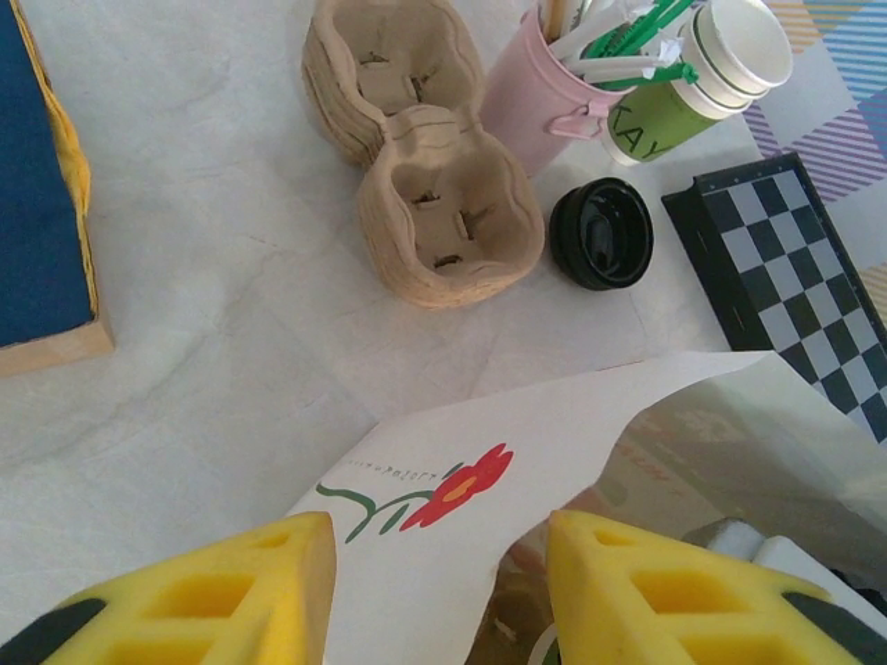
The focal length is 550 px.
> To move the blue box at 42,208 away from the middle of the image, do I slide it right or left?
left
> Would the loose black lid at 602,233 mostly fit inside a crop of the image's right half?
yes
